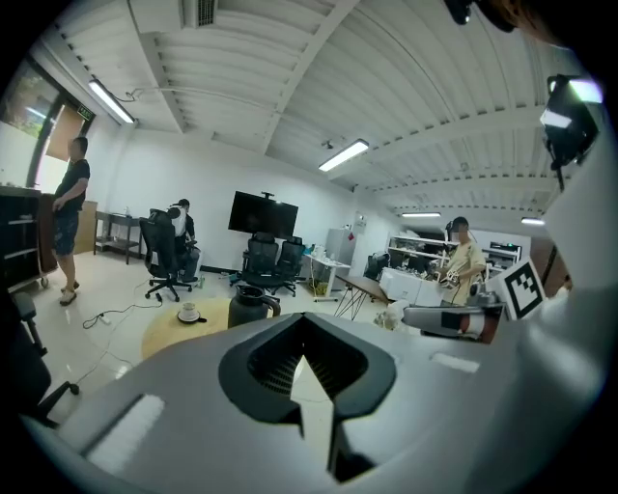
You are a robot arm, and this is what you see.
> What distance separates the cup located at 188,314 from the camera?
Approx. 43 centimeters.
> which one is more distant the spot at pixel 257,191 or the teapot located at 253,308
The spot at pixel 257,191.
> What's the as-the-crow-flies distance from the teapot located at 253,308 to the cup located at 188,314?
Approx. 28 centimeters.
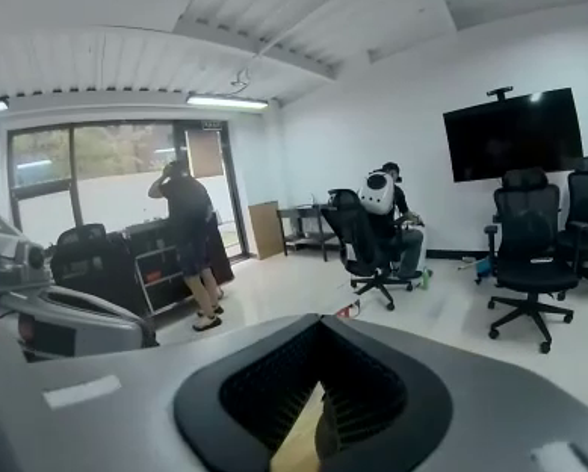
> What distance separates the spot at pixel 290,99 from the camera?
Approx. 376 centimeters.
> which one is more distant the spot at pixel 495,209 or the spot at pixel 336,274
The spot at pixel 336,274.
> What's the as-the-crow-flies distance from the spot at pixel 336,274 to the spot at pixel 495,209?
Approx. 204 centimeters.
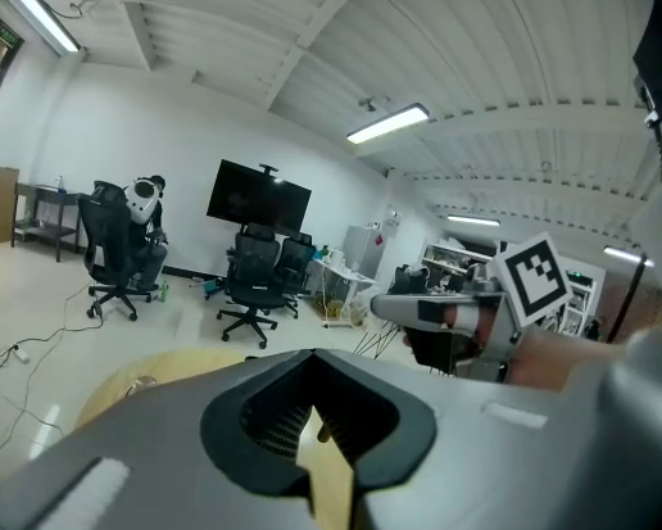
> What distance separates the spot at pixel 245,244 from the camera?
Approx. 192 centimeters.
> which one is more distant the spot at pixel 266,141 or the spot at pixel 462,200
The spot at pixel 462,200.
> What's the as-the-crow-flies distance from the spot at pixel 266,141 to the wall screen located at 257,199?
Approx. 105 centimeters.
